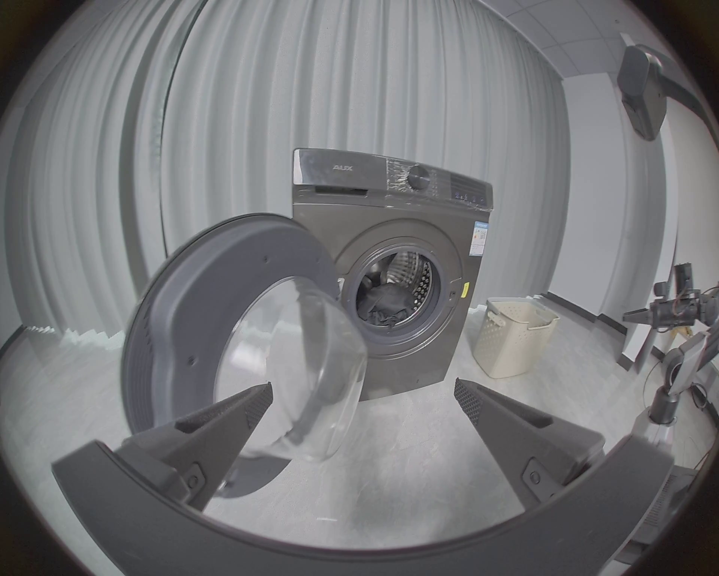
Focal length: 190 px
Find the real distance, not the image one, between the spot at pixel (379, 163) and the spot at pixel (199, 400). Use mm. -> 516
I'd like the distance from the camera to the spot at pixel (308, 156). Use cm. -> 36
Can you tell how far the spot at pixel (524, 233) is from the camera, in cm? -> 137
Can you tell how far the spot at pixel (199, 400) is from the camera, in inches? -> 5
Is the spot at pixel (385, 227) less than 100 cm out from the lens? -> Yes
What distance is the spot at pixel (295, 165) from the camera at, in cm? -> 36
